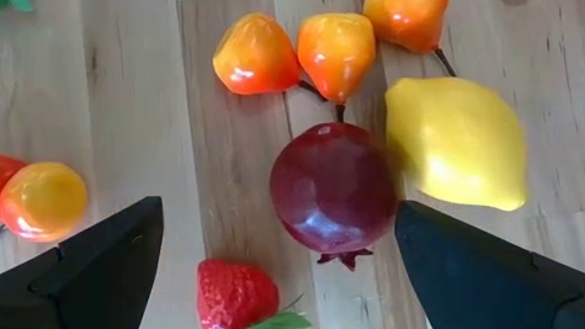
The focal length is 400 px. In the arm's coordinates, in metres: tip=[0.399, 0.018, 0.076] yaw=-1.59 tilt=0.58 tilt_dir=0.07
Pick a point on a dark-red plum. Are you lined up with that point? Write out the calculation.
Dark-red plum: pixel (333, 187)
Where the gripper would land: (280, 229)
Error right in the image ~ 0.017 m
Error up in the image ~ 0.012 m
Image right, in the arm's axes = (cos(yaw), sin(yaw)) = (cos(-1.59), sin(-1.59)) = (-0.019, -1.000)
Image up, in the arm's axes = (-sin(yaw), cos(yaw)) = (1.000, -0.019)
Move = error right * image right + error up * image up = 0.017 * (-0.019, -1.000) + 0.012 * (1.000, -0.019) = (0.012, -0.017) m
Target = tip + move = (0.399, 0.018) + (0.012, -0.017) = (0.411, 0.001) m
Length of the move = sqrt(0.012**2 + (-0.017)**2) = 0.021 m
Lined up (within 0.02 m)? 0.021 >= 0.02, so no
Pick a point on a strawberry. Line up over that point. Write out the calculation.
Strawberry: pixel (234, 298)
Where the gripper would land: (280, 229)
Error right in the image ~ -0.017 m
Error up in the image ~ -0.024 m
Image right, in the arm's axes = (cos(yaw), sin(yaw)) = (cos(-1.59), sin(-1.59)) = (-0.019, -1.000)
Image up, in the arm's axes = (-sin(yaw), cos(yaw)) = (1.000, -0.019)
Move = error right * image right + error up * image up = -0.017 * (-0.019, -1.000) + (-0.024) * (1.000, -0.019) = (-0.024, 0.017) m
Target = tip + move = (0.399, 0.018) + (-0.024, 0.017) = (0.375, 0.035) m
Length of the move = sqrt((-0.024)**2 + 0.017**2) = 0.029 m
Lined up already (within 0.02 m)? 0.029 >= 0.02, so no
